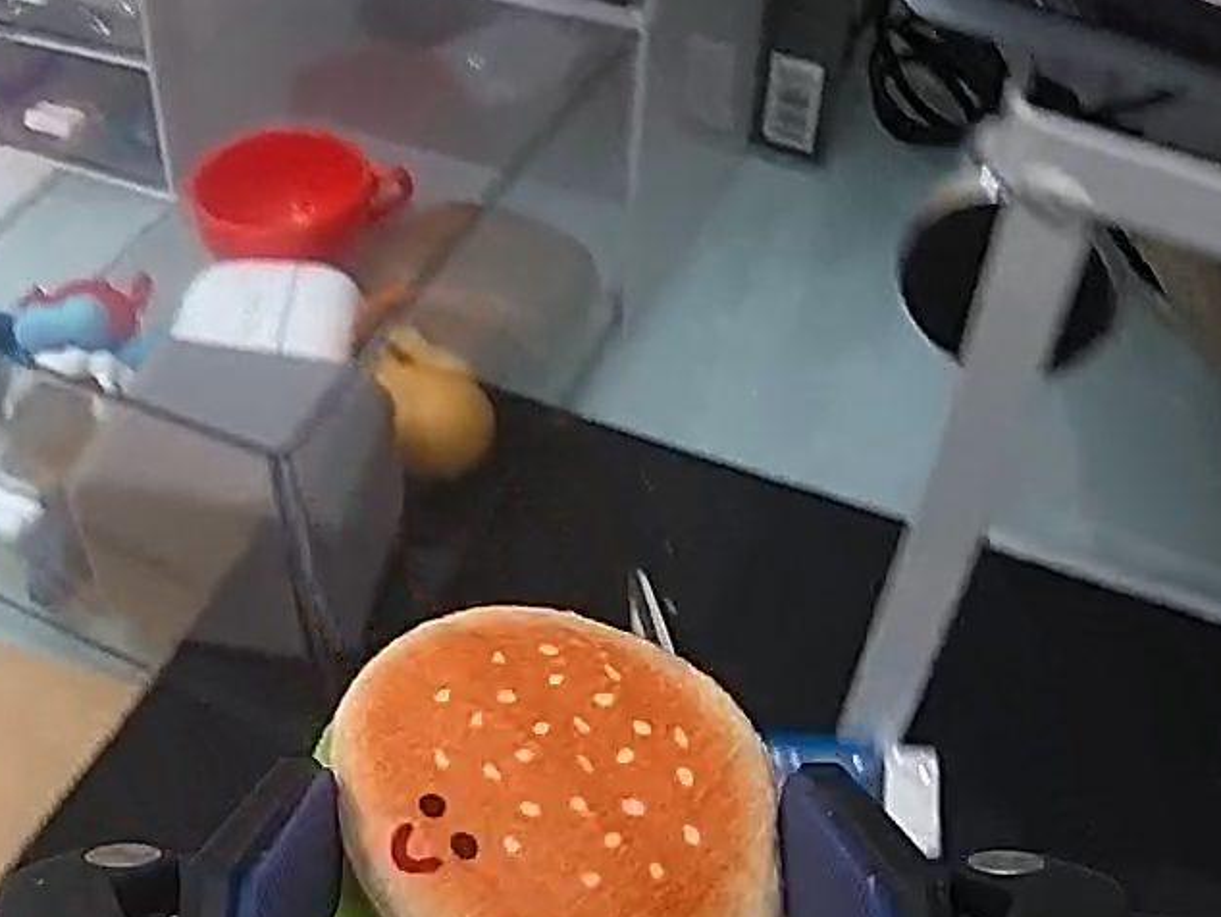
Q1. Planning a pinch grasp on the red cup at (274,191): how wide is it? (Unit: inches) Leave out the unit.
A1. 2.3

Q2. Work out how far the burger plush at (563,860) is from the red cup at (274,191). (Unit: inches) Leave out the unit.
A2. 10.7

